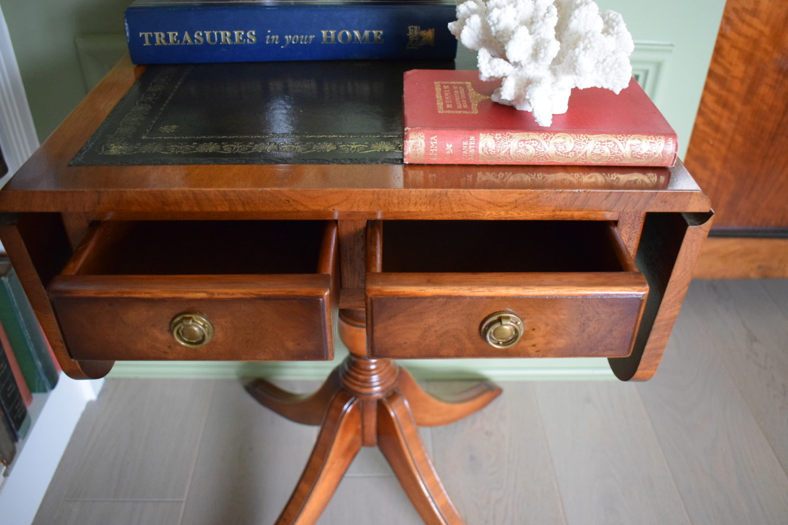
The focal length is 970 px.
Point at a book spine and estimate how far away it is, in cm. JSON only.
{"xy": [538, 148], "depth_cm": 68.4}
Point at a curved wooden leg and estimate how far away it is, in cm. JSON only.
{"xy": [443, 406], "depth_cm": 115.2}
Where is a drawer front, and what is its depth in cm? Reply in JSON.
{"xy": [209, 297], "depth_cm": 66.3}
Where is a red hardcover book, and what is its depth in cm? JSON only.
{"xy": [517, 135], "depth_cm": 68.1}
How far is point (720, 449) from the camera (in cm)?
112.7
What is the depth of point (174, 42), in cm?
83.8
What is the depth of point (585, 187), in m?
0.671
